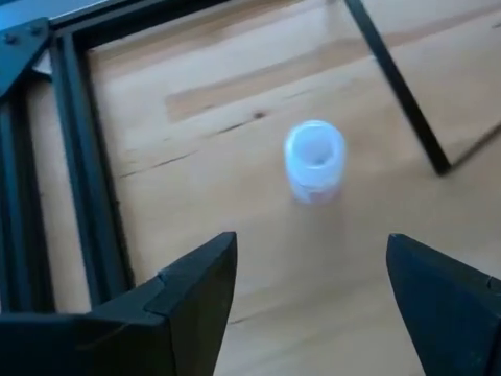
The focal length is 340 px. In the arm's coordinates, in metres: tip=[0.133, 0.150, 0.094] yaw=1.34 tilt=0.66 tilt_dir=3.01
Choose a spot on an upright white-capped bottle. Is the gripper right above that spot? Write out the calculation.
Upright white-capped bottle: pixel (314, 162)
Where the gripper would land: (317, 274)
Offset right in the picture ≈ 0.000 m
Offset up in the picture ≈ 0.062 m
Picture right, in the arm's axes = (cos(yaw), sin(yaw)) = (cos(1.34), sin(1.34)) = (0.229, 0.973)
Picture up, in the arm's axes = (-sin(yaw), cos(yaw)) = (-0.973, 0.229)
Move = offset right × picture right + offset up × picture up = 0.000 × (0.229, 0.973) + 0.062 × (-0.973, 0.229) = (-0.060, 0.014) m
New position = tip + move = (0.133, 0.150) + (-0.060, 0.014) = (0.073, 0.164) m
Distance to move = √((-0.060)² + 0.014²) = 0.062 m
Lined up (within 0.02 m)? 0.062 ≥ 0.02, so no
